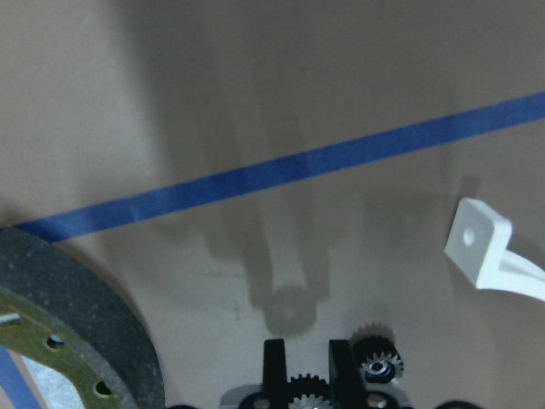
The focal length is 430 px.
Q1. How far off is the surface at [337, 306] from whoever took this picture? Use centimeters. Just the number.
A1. 17.8

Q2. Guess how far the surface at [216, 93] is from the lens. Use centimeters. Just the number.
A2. 14.3

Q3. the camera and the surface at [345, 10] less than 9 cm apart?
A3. No

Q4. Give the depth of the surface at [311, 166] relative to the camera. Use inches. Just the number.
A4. 6.1

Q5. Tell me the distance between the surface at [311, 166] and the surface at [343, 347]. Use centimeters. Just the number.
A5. 6.4

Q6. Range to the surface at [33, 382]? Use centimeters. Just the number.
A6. 17.4

